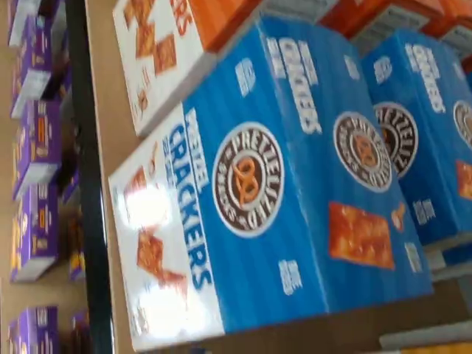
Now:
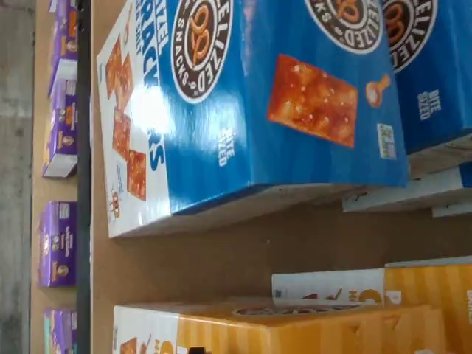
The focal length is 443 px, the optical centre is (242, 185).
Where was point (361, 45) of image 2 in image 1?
[381, 182]
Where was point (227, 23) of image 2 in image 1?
[278, 178]
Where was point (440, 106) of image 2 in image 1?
[434, 213]
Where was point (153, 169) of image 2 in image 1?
[198, 288]
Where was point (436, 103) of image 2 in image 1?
[431, 210]
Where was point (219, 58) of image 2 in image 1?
[272, 203]
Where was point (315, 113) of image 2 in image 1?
[363, 246]
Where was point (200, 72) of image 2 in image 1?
[251, 212]
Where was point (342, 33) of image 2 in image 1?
[367, 176]
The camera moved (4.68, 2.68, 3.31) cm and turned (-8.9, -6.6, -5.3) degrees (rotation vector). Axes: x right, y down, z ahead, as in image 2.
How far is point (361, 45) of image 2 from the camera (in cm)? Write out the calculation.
Same point in image 1: (381, 182)
Lens distortion: small
Without the rotation = (381, 182) rotated by (8.9, 6.6, 5.3) degrees = (444, 127)
Disparity in x = 444 − 361 = 83 px
Pixels from centre = 444 − 242 = 202 px
Depth = (focal length × move right − pixels from centre × move ahead) / disparity = (443 × 4.68 − 202 × 3.31) / 83 = (2073.24 − 668.62) / 83 = 1404.62 / 83 = 16.9 cm
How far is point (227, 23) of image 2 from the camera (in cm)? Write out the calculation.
Same point in image 1: (278, 178)
Lens distortion: small
Without the rotation = (278, 178) rotated by (8.9, 6.6, 5.3) degrees = (335, 114)
Disparity in x = 335 − 227 = 108 px
Pixels from centre = 335 − 242 = 93 px
Depth = (focal length × move right − pixels from centre × move ahead) / disparity = (443 × 4.68 − 93 × 3.31) / 108 = (2073.24 − 307.83) / 108 = 1765.41 / 108 = 16.3 cm
